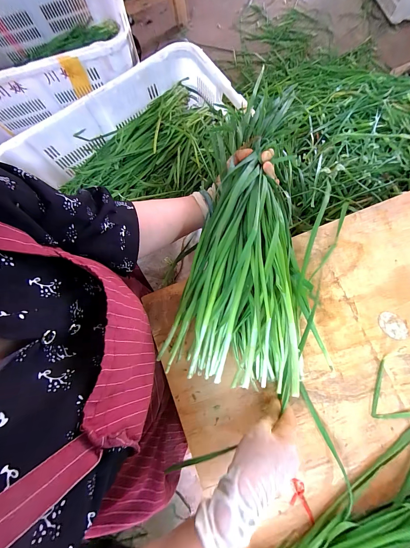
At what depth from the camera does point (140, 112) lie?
76.6 centimetres

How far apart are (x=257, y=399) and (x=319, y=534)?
16.9cm

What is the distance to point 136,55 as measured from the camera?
0.781 m

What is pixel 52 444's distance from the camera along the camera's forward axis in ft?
0.525

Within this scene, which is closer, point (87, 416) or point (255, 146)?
point (87, 416)

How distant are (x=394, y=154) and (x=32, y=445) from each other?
0.874 meters

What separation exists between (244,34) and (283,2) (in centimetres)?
29.4

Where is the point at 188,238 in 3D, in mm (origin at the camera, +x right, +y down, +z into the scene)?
(-32, -68, 453)

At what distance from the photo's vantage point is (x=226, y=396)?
349 millimetres

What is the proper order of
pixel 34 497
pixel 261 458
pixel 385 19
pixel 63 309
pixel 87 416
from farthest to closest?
pixel 385 19 → pixel 261 458 → pixel 63 309 → pixel 87 416 → pixel 34 497

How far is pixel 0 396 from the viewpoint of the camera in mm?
158

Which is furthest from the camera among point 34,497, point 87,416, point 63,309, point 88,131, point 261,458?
point 88,131

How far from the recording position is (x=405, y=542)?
0.268 m

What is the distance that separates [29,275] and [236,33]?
1576mm

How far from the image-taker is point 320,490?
1.040 ft

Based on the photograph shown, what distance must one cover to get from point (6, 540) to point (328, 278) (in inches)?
16.43

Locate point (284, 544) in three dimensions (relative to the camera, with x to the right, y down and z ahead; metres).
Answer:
(0.106, 0.361, 0.308)

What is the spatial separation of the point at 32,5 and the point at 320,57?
46.39 inches

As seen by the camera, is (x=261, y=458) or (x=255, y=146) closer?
(x=261, y=458)

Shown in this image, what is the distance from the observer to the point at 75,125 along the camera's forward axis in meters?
0.693

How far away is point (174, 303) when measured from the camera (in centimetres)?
38.5

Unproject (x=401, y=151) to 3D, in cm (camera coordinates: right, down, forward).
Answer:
(52.2, -32.5, 62.3)
